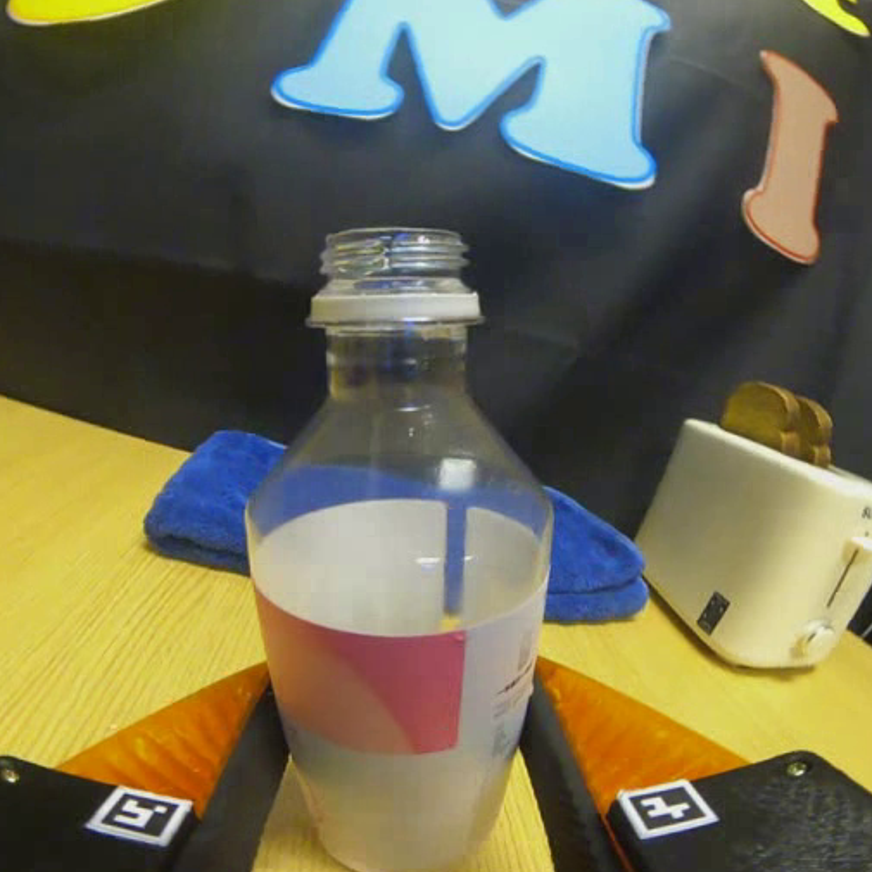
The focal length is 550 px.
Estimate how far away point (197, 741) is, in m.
0.089
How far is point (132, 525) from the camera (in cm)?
32.5
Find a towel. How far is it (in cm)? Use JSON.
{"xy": [213, 499], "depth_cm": 32.8}
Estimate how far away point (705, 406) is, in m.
0.514
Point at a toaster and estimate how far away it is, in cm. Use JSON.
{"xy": [774, 543], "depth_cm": 28.6}
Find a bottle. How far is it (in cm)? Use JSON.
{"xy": [399, 568], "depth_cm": 8.3}
